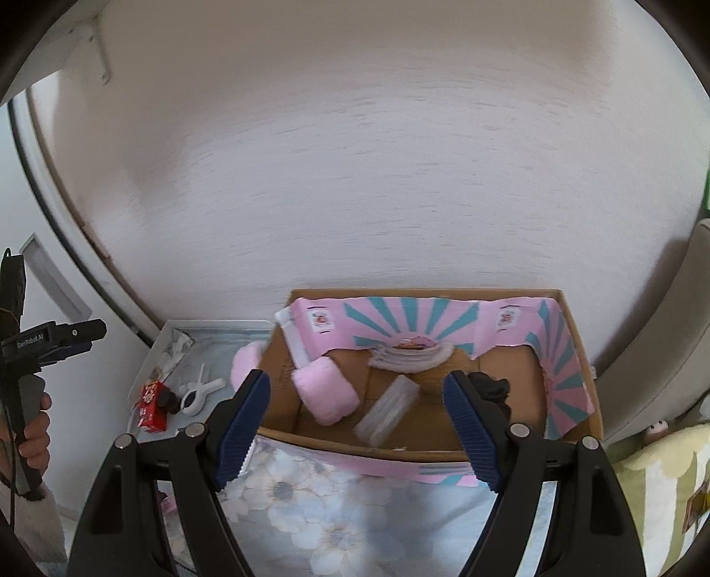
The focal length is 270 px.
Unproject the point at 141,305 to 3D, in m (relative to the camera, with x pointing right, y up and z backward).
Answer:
(-0.411, -0.007, -0.405)

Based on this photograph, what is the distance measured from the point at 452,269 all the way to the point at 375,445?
0.697ft

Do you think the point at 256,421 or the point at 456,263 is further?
the point at 456,263

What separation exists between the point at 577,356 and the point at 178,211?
1.528 ft

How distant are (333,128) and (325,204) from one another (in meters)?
0.08

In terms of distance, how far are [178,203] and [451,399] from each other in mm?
338

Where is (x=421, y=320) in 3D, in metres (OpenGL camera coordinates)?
(0.076, -0.022, -0.310)

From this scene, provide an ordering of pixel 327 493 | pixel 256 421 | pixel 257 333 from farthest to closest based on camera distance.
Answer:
pixel 257 333 → pixel 327 493 → pixel 256 421

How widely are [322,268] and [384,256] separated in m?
0.08

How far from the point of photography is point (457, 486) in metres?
0.22

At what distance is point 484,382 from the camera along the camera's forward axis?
0.26 meters

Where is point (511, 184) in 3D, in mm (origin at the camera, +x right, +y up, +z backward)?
(156, 117, -222)

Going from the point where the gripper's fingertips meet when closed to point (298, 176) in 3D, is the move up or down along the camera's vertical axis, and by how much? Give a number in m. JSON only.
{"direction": "up", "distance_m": 0.159}

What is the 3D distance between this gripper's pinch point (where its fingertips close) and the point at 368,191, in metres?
0.19

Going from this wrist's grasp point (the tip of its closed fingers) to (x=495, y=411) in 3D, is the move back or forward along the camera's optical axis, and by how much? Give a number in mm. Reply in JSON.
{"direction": "back", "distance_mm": 48}

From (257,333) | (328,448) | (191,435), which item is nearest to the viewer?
(191,435)

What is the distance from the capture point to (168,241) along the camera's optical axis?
0.30 meters

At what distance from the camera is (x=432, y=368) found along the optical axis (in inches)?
11.77

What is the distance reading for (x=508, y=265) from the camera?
0.934 ft

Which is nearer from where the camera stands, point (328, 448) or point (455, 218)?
point (328, 448)

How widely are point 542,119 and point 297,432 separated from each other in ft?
1.42

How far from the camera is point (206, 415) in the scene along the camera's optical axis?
1.143ft

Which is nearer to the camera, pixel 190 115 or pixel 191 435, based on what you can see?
pixel 191 435

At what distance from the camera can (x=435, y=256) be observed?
29.4 cm

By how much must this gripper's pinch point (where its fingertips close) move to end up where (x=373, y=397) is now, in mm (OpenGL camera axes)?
(20, -78, -181)

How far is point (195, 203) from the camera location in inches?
10.42

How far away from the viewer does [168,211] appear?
0.882 ft
